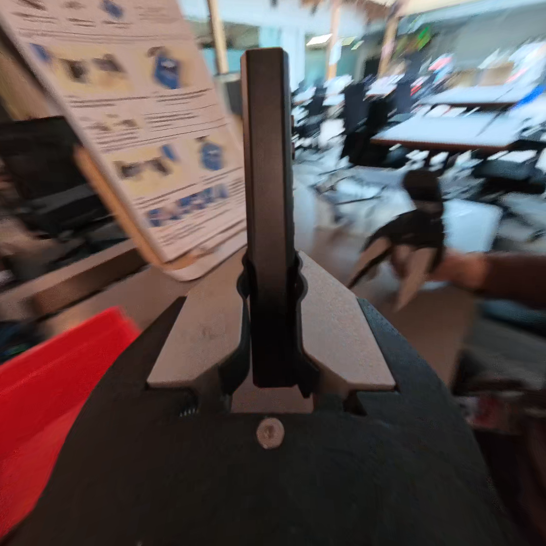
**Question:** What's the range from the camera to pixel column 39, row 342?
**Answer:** The depth is 37.5 centimeters.

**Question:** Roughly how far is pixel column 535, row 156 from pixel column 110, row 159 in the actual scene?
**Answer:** About 223.5 centimeters apart.

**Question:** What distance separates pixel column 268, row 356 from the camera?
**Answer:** It's roughly 11.5 centimeters from the lens.

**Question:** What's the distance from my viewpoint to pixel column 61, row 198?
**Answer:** It's 143.6 centimeters away.

